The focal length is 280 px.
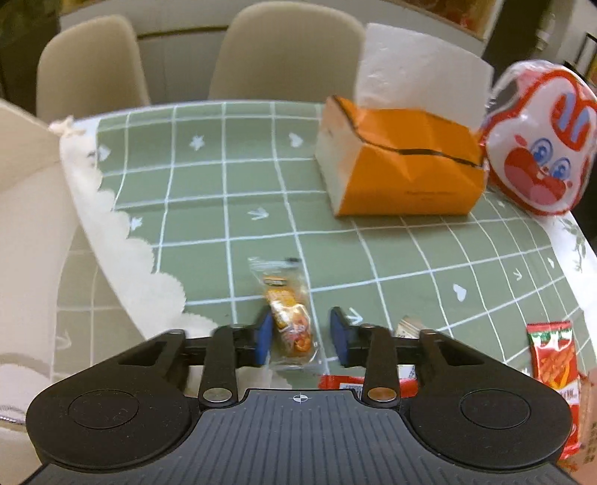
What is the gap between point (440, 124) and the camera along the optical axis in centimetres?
19.1

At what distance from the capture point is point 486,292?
0.204 m

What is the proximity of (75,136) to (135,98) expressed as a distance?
598mm

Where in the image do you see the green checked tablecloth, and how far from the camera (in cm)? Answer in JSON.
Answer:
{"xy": [261, 179], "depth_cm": 23.7}

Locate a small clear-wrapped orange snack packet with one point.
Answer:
(286, 320)

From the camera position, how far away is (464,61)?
160mm

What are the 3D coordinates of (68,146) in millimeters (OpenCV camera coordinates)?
(-258, -112, 217)

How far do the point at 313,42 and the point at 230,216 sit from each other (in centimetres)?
61.6

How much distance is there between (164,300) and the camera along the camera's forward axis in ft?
0.508

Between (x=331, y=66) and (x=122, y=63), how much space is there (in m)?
0.622

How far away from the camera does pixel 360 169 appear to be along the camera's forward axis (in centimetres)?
18.4

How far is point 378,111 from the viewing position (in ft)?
0.603

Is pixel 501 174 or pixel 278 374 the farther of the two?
pixel 501 174

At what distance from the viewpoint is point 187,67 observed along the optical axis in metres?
0.737

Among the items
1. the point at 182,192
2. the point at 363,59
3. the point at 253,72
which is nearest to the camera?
the point at 363,59

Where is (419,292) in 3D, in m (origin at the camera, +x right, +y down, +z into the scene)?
(0.089, 0.034, 0.194)

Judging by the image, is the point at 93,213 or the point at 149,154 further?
the point at 149,154

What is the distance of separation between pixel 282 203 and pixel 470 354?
17.8cm

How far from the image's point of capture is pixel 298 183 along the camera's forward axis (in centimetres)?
23.9
